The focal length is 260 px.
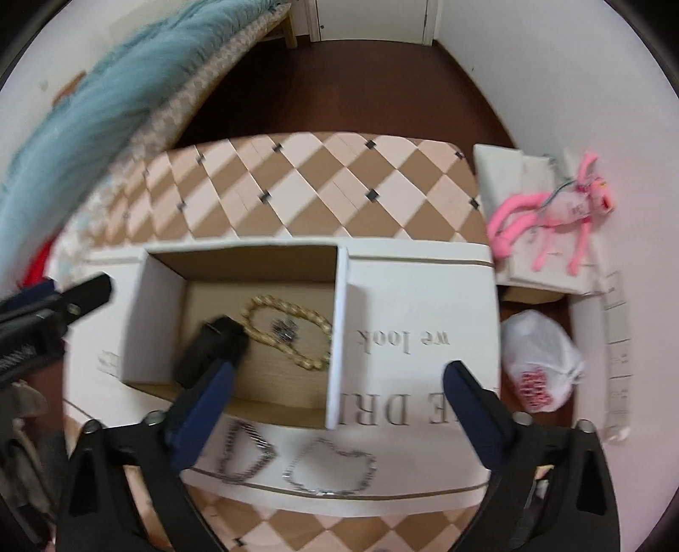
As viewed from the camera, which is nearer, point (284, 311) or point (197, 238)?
point (284, 311)

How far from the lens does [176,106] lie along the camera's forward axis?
0.419 m

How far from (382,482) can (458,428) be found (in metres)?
0.083

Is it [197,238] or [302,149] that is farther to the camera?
[302,149]

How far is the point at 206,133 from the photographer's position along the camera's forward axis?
98.6cm

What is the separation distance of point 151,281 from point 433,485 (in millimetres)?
318

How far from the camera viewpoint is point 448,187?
0.270 metres

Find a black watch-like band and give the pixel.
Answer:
(212, 350)

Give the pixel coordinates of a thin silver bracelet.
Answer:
(331, 467)

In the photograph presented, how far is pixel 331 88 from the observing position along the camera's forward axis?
41.01 inches

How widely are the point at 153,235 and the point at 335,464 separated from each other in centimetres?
33.7

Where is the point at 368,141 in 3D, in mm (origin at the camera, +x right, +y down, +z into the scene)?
(39, -189, 297)

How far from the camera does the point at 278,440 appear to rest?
199 millimetres

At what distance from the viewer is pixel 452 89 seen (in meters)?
1.031

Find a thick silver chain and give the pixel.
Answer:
(244,454)

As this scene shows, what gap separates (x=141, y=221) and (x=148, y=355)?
8.40 inches

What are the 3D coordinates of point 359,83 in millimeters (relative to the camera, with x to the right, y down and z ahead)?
(114, -1072, 1052)

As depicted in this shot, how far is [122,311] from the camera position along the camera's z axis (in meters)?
0.246

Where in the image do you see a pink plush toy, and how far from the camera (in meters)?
(556, 212), 0.470 meters

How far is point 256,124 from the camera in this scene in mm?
975

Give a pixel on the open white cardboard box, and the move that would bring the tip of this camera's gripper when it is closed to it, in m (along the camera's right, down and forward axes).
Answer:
(340, 340), offset (0.001, -0.006, 0.026)

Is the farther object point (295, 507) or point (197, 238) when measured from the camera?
point (197, 238)

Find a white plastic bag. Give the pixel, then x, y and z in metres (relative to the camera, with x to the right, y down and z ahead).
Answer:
[539,365], at (0.474, 0.181, 0.459)
